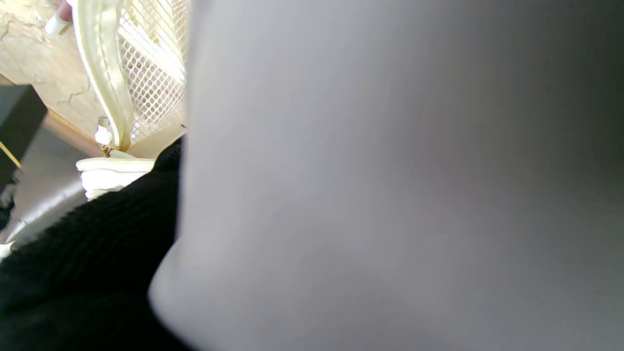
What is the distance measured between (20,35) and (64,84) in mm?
84

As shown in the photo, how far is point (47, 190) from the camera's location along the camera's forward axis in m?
0.463

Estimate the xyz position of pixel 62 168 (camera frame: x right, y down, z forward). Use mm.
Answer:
(-457, -30, 496)

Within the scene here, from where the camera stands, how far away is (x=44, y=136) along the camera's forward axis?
1.710 feet

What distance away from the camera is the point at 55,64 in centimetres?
42.4

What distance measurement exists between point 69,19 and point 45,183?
31.8 centimetres

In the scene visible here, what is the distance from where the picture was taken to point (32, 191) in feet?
1.494

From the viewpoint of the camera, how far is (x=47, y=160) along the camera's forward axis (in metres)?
0.496

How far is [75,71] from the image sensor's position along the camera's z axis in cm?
40.7

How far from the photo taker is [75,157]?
0.516 metres

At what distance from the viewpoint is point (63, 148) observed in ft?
1.700

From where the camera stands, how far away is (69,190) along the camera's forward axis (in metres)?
0.473

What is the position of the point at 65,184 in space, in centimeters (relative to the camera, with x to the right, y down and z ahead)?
(-43.6, 0.0, 47.9)

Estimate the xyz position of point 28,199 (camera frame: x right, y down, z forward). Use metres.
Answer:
(-0.472, 0.025, 0.446)
